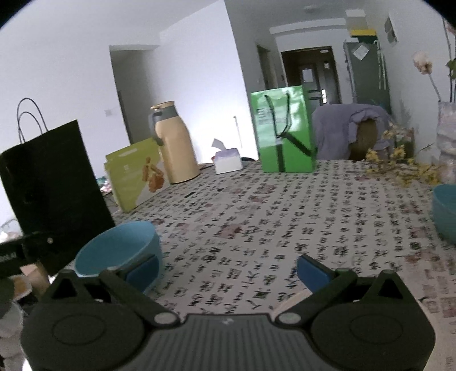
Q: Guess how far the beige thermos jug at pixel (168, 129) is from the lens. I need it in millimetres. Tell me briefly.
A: Roughly 740mm from the viewpoint.
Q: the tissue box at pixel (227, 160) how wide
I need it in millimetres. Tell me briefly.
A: About 101mm across.
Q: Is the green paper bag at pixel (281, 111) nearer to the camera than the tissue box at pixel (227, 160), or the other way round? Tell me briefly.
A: I'd say the green paper bag.
